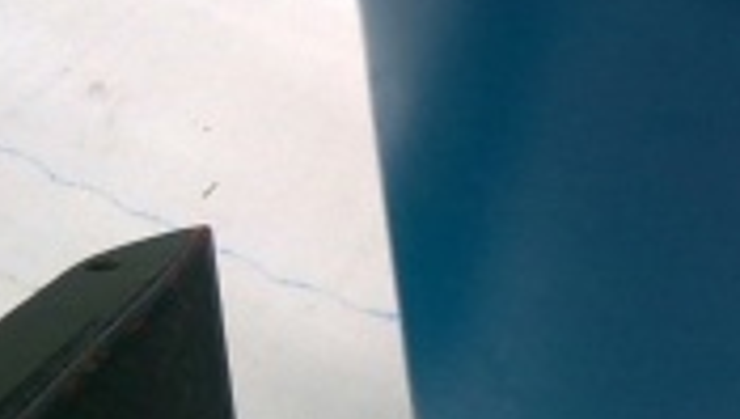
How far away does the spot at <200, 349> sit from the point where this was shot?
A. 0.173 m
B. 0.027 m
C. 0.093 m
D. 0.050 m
C. 0.093 m

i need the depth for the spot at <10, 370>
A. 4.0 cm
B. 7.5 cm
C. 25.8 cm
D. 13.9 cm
B. 7.5 cm

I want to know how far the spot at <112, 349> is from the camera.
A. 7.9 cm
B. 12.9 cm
A. 7.9 cm

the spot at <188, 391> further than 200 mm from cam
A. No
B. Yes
A. No

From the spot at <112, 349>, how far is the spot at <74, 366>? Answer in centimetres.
0.4 cm.

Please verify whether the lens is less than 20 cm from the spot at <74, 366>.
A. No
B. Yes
B. Yes

